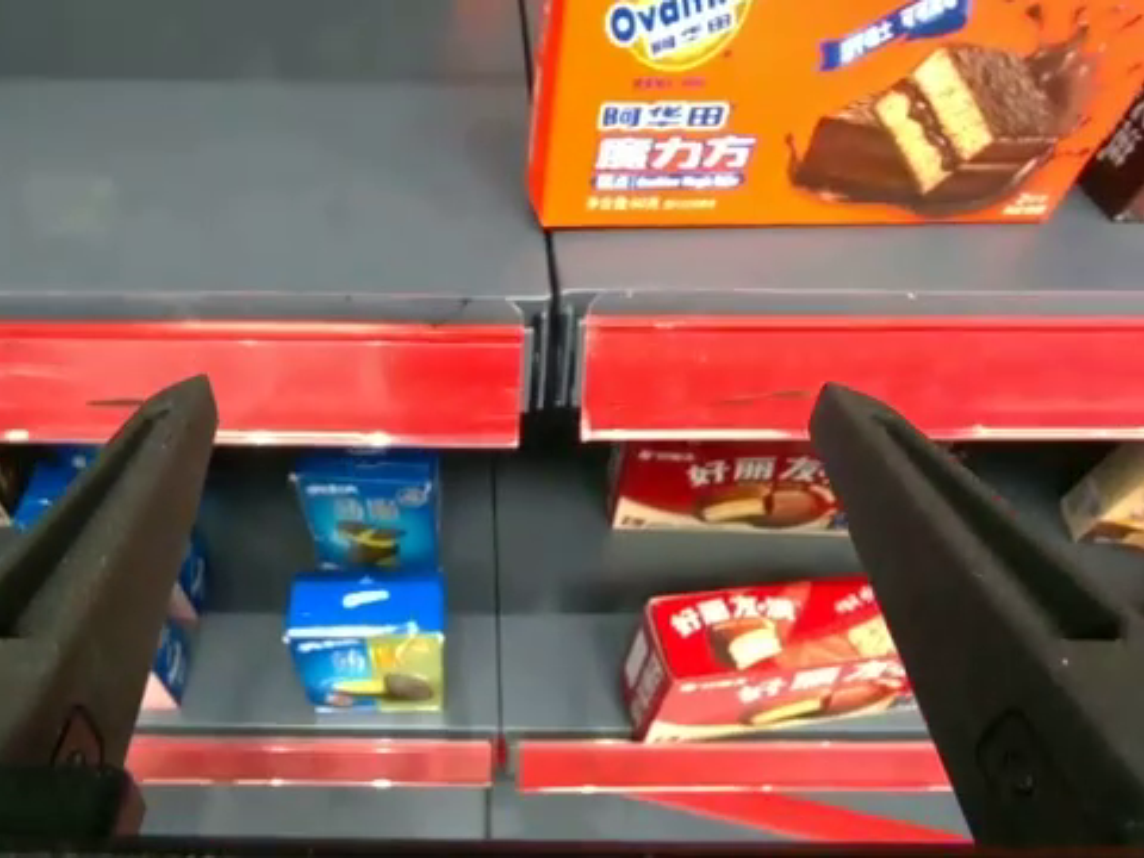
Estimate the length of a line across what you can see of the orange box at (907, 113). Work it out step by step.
Actual size ≈ 17.5 cm
Endpoints: (535, 113), (1121, 113)
Size in pixels = 1121 - 535 = 586 px
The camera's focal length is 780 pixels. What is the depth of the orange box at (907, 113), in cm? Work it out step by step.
Depth = focal length · actual size / size in pixels = 780 · 17.5 / 586 = 23.3 cm
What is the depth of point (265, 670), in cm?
57.6
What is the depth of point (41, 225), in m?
0.268
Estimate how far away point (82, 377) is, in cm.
24.8
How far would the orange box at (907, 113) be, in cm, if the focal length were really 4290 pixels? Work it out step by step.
Depth = focal length · actual size / size in pixels = 4290 · 17.5 / 586 = 128.1 cm
